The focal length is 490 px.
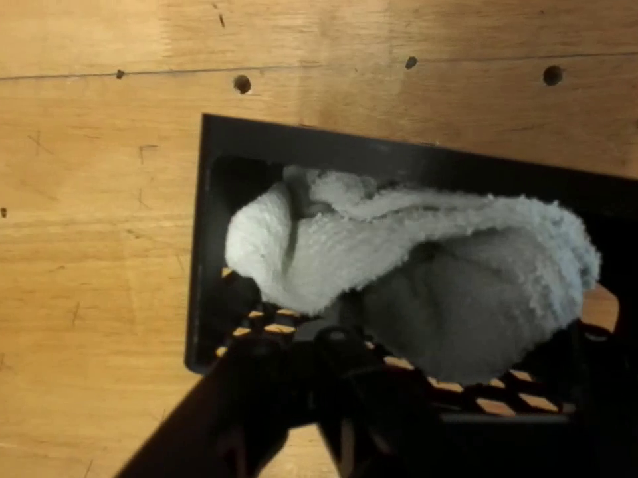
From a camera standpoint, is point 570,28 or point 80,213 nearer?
point 570,28

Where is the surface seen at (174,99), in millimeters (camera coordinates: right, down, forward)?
(-79, -77, 274)

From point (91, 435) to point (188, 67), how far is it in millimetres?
244

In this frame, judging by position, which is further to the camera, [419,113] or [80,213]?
[80,213]

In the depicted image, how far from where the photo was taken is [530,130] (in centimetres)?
24.3

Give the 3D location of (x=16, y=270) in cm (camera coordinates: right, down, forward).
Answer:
(-18.7, 2.0, 31.5)

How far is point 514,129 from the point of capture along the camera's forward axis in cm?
24.5

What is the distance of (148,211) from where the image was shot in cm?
29.1

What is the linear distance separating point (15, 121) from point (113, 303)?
0.120 meters

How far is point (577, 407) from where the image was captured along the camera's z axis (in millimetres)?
93

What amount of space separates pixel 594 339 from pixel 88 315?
0.288 metres

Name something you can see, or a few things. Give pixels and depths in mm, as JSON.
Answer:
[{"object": "pale grey-white cloth", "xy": [331, 258], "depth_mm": 146}]

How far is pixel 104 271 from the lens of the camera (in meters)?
0.304

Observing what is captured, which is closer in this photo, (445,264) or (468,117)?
(445,264)

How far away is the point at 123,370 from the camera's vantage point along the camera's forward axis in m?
0.316

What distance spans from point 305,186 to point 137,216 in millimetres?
168

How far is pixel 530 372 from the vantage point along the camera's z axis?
142 millimetres

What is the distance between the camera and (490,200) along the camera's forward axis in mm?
122
